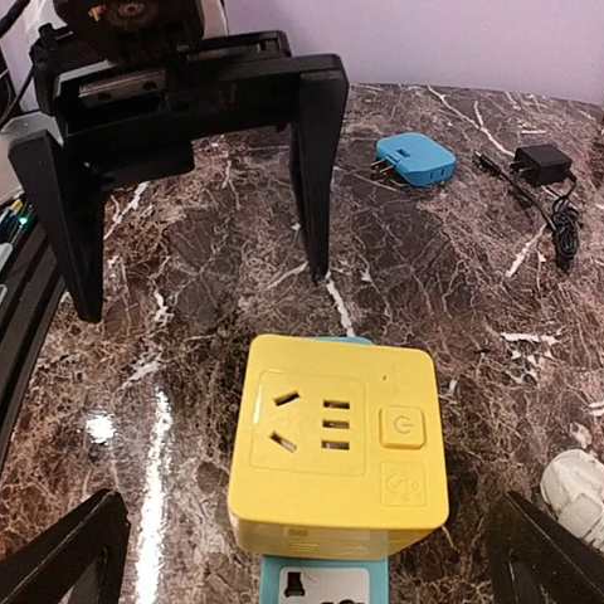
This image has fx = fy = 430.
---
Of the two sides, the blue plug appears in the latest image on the right.
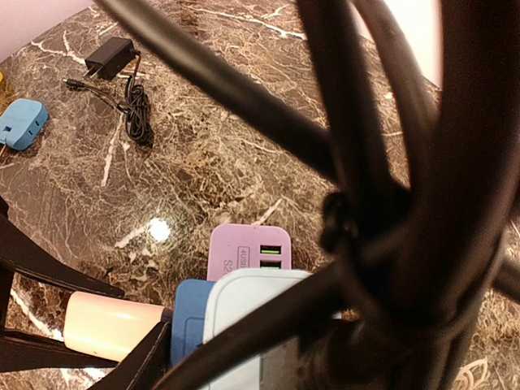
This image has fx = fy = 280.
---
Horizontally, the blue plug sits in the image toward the left.
